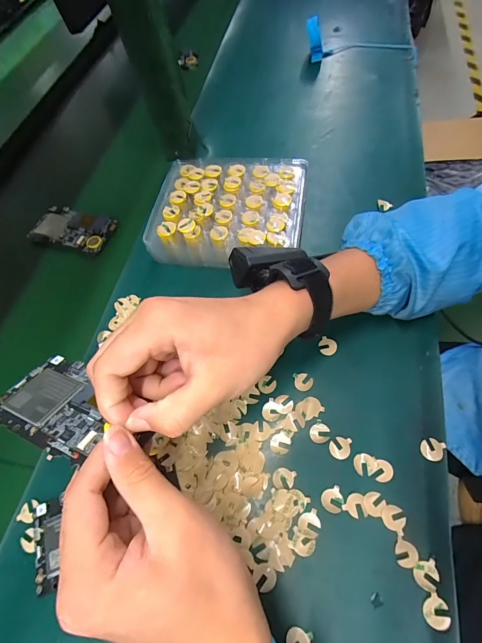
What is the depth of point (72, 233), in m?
0.464
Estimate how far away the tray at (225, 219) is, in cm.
40.8
